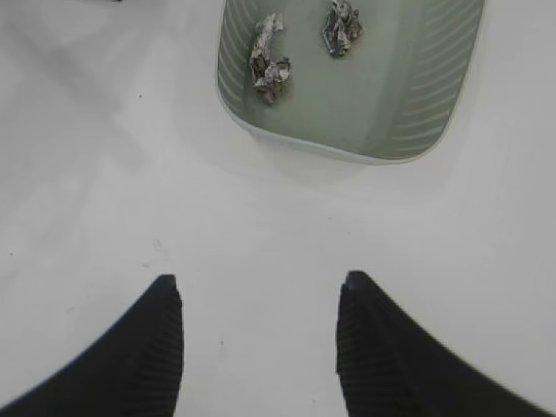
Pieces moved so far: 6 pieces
depth of point (275, 195)

Approx. 39.4cm

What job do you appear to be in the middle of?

probably moving small crumpled items into or out of a container

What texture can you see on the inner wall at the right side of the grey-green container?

fine ridges or ribbing

What distance is point (66, 276) from the camera at?

Approx. 38.5cm

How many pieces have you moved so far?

6 pieces

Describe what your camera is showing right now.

A grey-green container with two crumpled, mottled grey-brown pieces in it sits on a white surface, with two dark gripper fingers at the bottom of the view.

I need to know which is nearer the camera, the basket near (445, 89) or point (281, 235).

The basket near (445, 89)

Please identify which of point (424, 414) and point (292, 316) is nearest the camera.

Point (424, 414)

